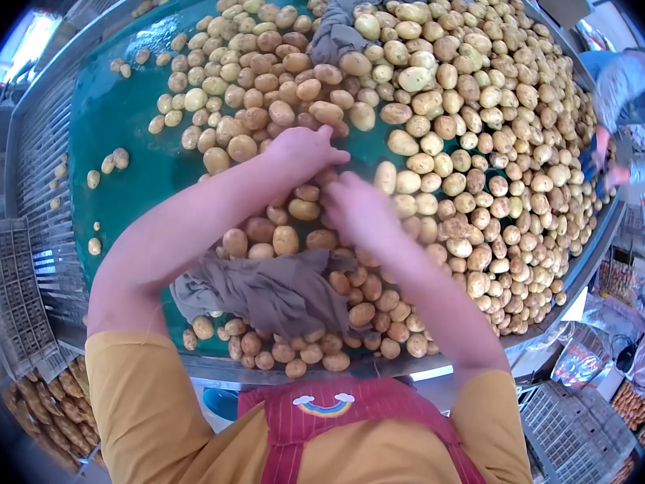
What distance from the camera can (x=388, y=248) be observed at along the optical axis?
296 mm

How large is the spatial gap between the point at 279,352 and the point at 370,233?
0.29 metres

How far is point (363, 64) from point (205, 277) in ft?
1.43

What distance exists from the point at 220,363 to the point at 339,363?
26.4 cm

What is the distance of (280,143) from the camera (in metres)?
0.28

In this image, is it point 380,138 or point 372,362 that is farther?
point 372,362

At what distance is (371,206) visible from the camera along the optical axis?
306mm

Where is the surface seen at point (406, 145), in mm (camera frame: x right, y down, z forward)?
(138, -161, 373)

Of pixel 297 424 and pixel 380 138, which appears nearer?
pixel 297 424

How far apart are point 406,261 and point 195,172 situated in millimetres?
390

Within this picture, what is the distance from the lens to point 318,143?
32.1 centimetres

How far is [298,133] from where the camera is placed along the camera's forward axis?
0.30m

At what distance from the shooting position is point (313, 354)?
441mm

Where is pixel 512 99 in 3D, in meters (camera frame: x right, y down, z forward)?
(0.358, -0.273, 0.306)

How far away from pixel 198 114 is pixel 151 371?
15.82 inches

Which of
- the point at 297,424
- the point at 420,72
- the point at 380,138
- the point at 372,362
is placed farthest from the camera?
the point at 372,362

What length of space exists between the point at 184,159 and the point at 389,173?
1.223ft

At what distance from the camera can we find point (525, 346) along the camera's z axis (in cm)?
41.7

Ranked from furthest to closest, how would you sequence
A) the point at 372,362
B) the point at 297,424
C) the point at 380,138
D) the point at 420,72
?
the point at 372,362 > the point at 380,138 > the point at 420,72 > the point at 297,424

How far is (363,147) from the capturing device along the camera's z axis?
39.7cm

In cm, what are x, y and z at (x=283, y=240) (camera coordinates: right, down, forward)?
(-6.2, -0.2, 39.3)

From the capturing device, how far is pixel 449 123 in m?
0.34

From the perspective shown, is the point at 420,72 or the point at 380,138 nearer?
the point at 420,72
